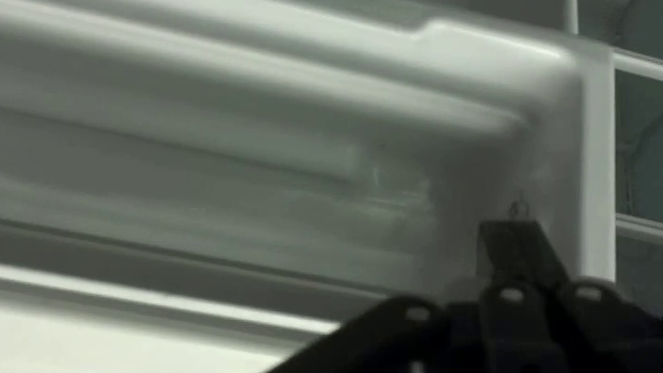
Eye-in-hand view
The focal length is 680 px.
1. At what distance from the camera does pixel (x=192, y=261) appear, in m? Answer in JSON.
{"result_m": 0.187}
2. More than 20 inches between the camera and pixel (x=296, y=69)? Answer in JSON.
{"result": false}
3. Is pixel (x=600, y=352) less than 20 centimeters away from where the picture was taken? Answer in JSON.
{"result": true}
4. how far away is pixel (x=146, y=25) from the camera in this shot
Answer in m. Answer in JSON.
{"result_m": 0.249}
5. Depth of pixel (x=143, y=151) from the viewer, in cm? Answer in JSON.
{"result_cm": 28.7}
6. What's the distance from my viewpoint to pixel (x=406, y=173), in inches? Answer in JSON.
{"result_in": 11.4}
